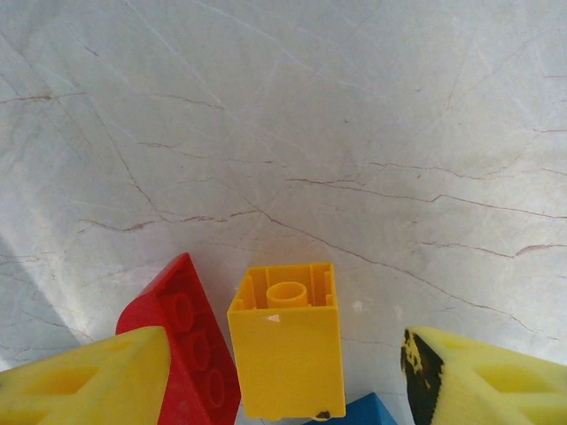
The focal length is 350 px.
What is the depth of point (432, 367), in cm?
7.5
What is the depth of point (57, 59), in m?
0.116
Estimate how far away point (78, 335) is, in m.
0.146
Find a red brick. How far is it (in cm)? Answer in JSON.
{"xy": [190, 341], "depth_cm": 11.6}
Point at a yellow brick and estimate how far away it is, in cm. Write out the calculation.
Position in the image: (288, 354)
Edges: (233, 347), (340, 340)
Apparent size = √((340 - 233)² + (347 - 340)²) = 107 px
Physical size ≈ 3.1 cm
Depth = focal length · physical size / apparent size = 350 · 3.1 / 107 = 10.1 cm
